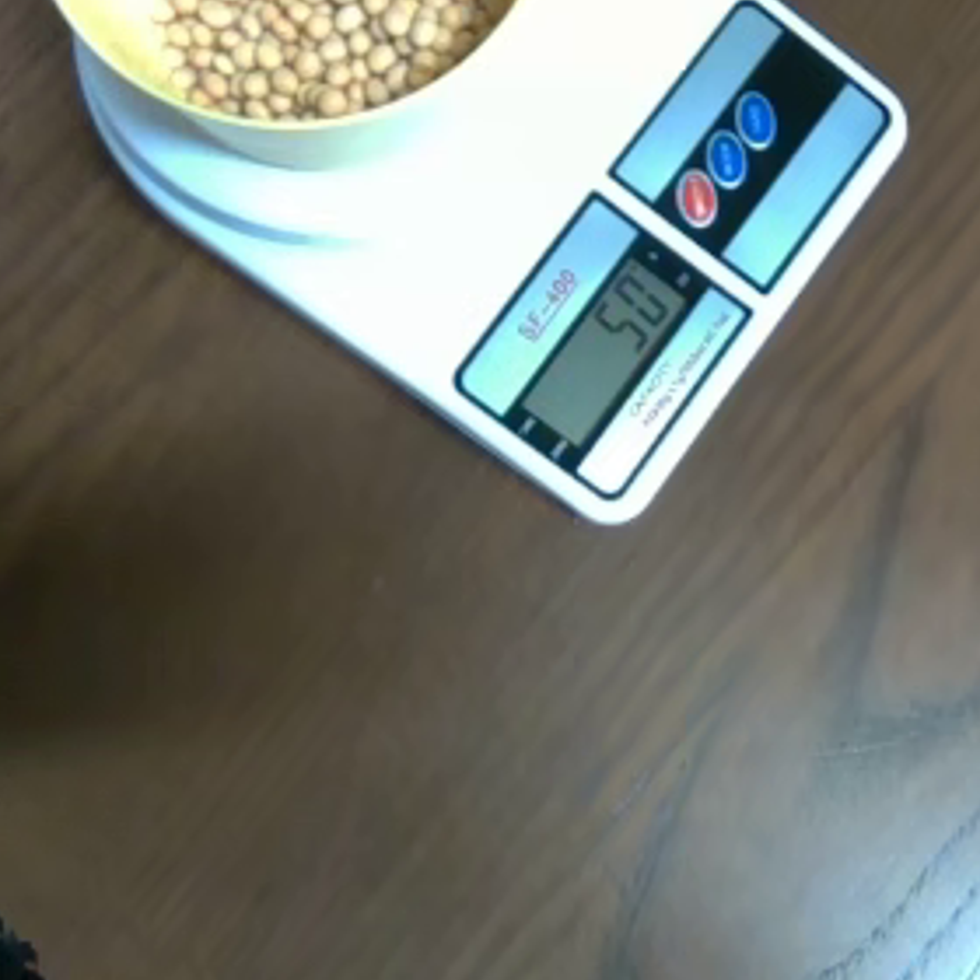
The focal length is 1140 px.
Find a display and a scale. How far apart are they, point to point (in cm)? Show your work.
Display: at (631, 320), depth: about 31.2 cm
Scale: at (554, 260), depth: about 31.0 cm
Offset across the image: about 2.6 cm
Depth offset = 31.2 - 31.0 = 0.2 cm
Distance = sqrt(offset across the image^2 + depth offset^2) = sqrt(2.6^2 + 0.2^2) = 2.6 cm
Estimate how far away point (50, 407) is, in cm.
32.2
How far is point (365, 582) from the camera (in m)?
0.319
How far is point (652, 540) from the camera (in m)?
0.323
